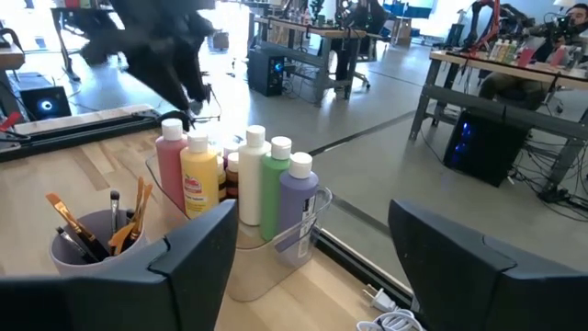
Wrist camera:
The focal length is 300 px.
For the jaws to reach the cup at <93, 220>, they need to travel twenty-two centimetres to the left, eleven centimetres down and seventeen centimetres forward.
